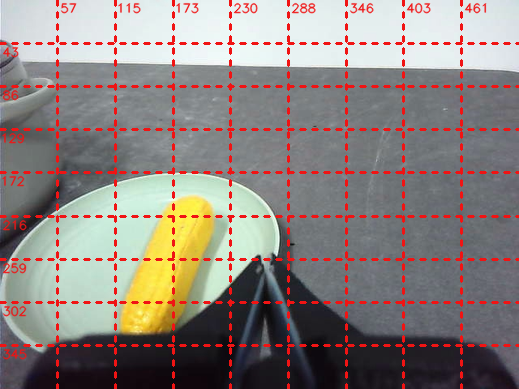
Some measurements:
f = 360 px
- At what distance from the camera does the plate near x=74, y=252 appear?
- 11.9in
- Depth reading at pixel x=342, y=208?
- 13.9in
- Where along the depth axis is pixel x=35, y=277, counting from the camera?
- 10.7in
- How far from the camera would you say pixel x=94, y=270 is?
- 11.4in
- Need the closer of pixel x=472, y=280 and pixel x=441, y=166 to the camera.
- Pixel x=472, y=280
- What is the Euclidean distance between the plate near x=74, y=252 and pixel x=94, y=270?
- 1.1in
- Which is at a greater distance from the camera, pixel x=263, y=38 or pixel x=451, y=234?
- Pixel x=263, y=38
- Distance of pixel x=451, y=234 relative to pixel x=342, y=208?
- 3.8in
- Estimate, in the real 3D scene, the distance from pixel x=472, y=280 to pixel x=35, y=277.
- 12.8in
